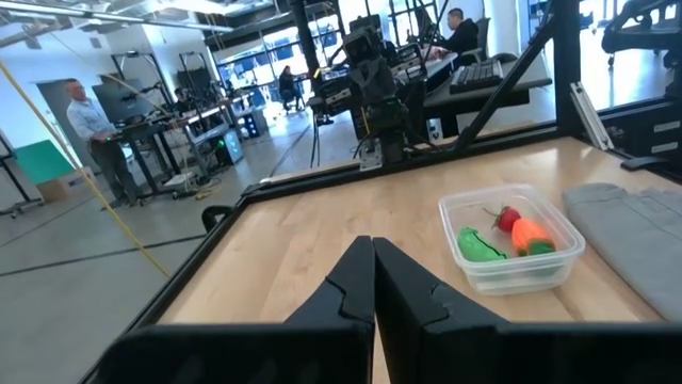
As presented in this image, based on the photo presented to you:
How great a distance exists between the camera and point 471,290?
0.375 metres

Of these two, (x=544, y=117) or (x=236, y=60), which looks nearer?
(x=544, y=117)

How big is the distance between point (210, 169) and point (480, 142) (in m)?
4.371

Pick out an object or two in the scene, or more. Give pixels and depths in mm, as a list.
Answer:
- pod [481,245]: 401 mm
- tub [516,274]: 342 mm
- berry [507,217]: 450 mm
- carrot [529,237]: 385 mm

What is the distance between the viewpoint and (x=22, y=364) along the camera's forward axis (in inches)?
74.71

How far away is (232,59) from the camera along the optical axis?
16.143 ft

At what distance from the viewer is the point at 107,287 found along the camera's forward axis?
2500 mm

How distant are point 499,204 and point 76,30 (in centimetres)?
609.2

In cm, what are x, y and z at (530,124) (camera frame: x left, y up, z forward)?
(-43.3, 16.5, 79.6)

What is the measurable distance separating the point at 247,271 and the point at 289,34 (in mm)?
5003

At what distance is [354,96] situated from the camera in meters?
0.587

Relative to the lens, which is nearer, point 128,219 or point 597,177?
point 597,177

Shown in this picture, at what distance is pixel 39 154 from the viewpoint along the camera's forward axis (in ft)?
17.033

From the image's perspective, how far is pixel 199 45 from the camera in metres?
5.079

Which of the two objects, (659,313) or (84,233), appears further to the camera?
(84,233)

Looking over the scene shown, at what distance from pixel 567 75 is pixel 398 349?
0.770 meters

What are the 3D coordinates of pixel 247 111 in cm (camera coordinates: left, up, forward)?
(142.0, 123.7, 509.2)

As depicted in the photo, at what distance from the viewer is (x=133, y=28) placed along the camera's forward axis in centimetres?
487.4
